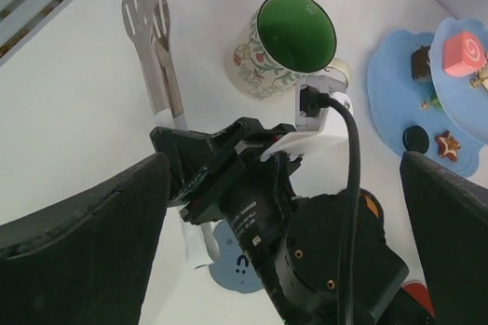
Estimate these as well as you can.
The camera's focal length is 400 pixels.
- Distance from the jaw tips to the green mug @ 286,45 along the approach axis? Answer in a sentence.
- Projected onto the approach axis, the distance from the fingertips to the green mug @ 286,45 comes to 340 mm.
